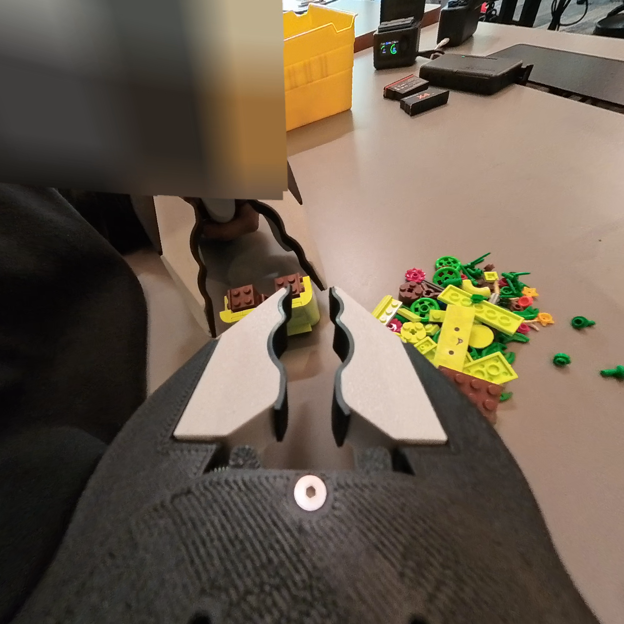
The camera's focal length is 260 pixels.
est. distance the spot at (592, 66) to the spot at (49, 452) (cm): 69.0
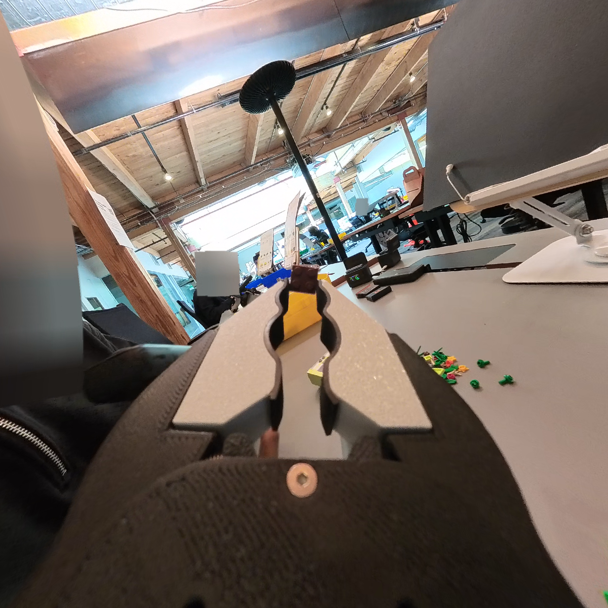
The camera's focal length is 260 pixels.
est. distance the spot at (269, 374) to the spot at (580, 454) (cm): 21.1
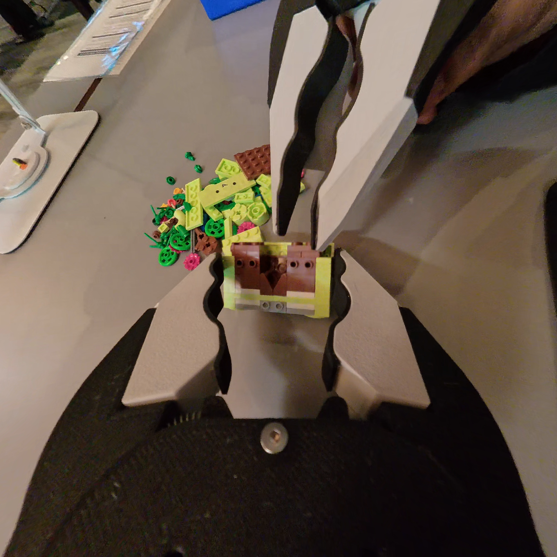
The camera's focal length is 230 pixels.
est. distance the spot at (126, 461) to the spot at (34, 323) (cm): 27.3
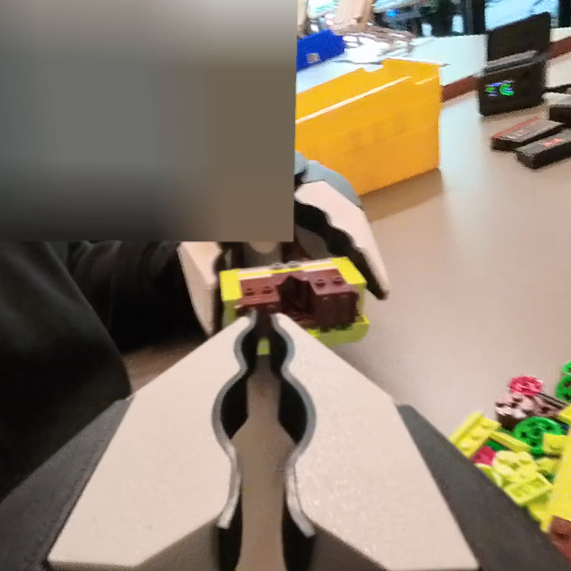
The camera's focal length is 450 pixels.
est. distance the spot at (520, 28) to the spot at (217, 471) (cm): 71.9
